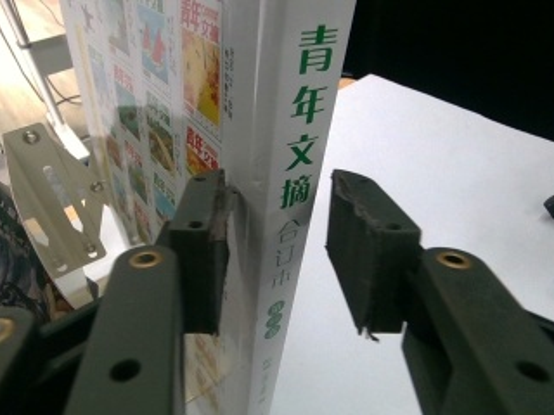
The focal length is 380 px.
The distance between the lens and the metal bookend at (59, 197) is 0.27 meters.
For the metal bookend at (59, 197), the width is 0.06 meters.
